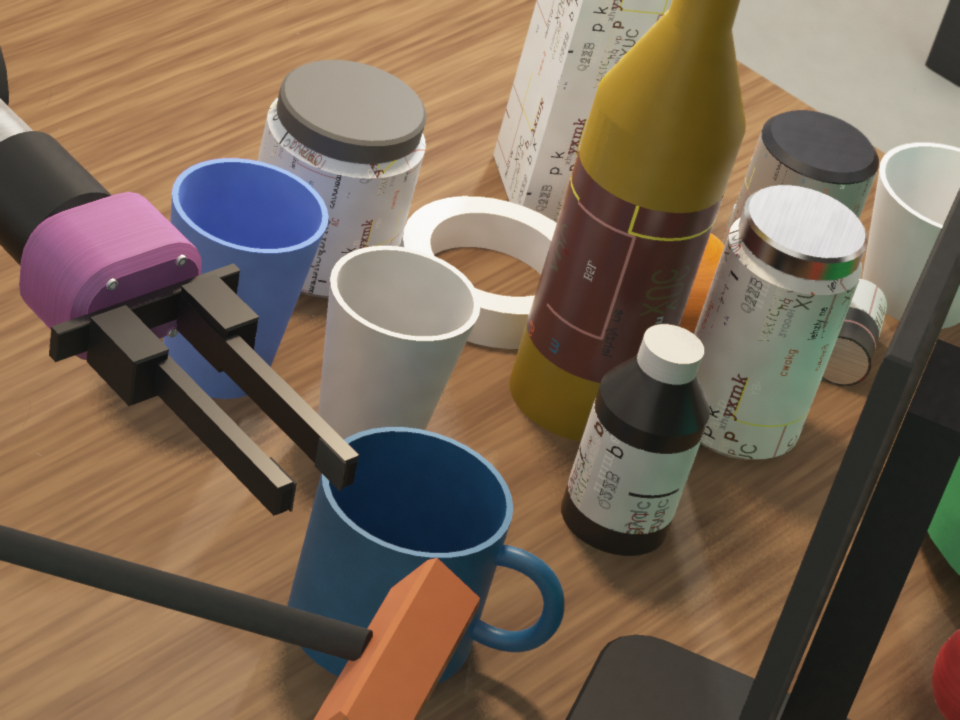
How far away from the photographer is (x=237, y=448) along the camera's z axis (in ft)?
3.715

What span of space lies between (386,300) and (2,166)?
285 millimetres

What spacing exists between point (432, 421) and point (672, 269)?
0.150 meters

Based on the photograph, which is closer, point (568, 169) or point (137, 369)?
point (137, 369)

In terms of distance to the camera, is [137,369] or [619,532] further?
[619,532]

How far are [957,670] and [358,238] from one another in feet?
1.284

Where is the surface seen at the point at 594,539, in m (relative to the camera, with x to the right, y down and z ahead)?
(0.057, 0.089, 1.441)

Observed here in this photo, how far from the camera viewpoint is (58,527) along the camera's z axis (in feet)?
4.478

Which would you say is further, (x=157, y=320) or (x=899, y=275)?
(x=899, y=275)

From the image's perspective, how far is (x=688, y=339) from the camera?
140.3 centimetres

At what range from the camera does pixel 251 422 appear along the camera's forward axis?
1459 millimetres

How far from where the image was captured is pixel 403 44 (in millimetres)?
1777

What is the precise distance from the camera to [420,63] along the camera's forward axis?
176.4 centimetres

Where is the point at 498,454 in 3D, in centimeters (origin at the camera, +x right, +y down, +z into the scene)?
(0.9, 4.8, 148.4)

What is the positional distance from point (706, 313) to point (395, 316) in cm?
16.4

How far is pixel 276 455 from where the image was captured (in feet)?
4.734

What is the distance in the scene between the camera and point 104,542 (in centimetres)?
136.4
